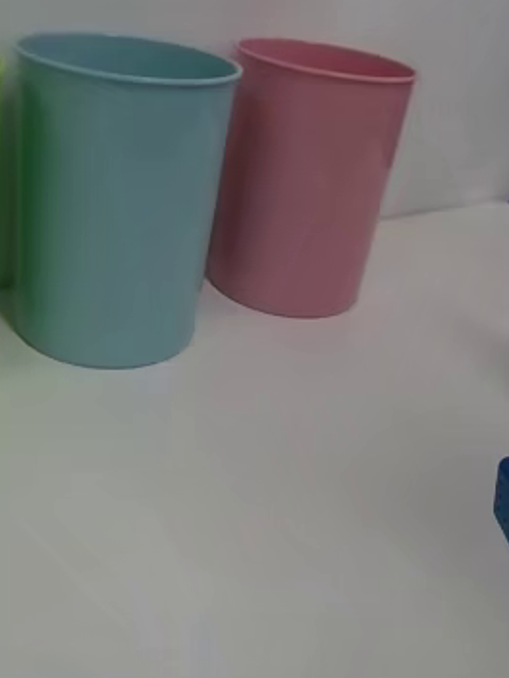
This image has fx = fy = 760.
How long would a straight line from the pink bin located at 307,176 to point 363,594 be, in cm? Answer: 32.4 centimeters
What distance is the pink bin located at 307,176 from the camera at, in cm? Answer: 60.1 centimeters
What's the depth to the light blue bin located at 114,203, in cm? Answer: 48.3 centimeters
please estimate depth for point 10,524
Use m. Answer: 0.412 meters
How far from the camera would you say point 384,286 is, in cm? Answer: 76.3 centimeters
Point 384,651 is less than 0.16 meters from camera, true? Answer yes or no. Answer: no
